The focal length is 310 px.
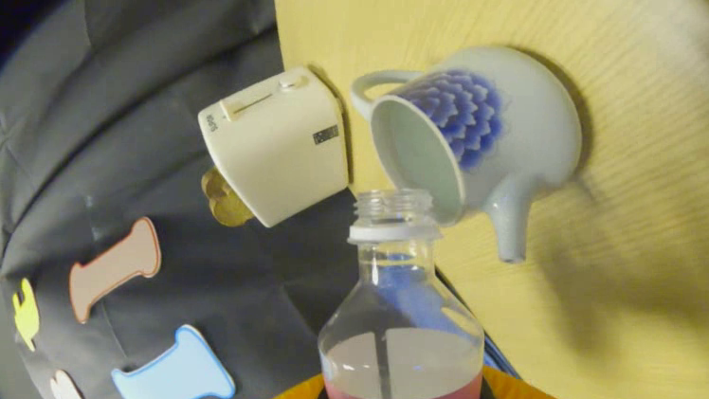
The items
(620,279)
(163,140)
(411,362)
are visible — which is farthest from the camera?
(163,140)

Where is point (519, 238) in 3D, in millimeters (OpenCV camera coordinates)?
(56, 14, 92)

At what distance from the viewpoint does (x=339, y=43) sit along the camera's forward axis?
0.27 meters

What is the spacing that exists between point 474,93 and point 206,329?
560mm

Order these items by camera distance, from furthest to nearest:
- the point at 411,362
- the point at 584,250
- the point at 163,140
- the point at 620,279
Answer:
the point at 163,140 > the point at 584,250 > the point at 620,279 > the point at 411,362

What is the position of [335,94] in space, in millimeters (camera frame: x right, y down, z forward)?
(-27, -148, 353)

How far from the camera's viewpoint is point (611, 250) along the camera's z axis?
110 mm

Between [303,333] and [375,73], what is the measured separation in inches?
17.81

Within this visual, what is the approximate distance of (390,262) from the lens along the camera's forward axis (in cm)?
9.9

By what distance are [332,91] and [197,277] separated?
432 mm

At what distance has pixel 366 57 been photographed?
23.8cm

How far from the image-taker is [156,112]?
0.45 metres

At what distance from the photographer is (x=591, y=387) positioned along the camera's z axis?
0.15m

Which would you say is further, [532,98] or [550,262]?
[550,262]

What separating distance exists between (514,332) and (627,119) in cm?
28.4

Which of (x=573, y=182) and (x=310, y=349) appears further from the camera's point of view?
(x=310, y=349)

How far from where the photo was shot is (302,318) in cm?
46.6

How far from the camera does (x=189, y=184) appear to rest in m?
0.60

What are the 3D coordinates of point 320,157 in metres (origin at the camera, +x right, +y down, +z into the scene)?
(-0.046, -0.064, 0.404)

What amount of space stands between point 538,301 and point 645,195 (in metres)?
0.15

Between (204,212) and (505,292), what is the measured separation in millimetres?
556

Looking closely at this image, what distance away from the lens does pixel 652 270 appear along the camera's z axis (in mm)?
86

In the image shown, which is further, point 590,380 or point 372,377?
point 590,380
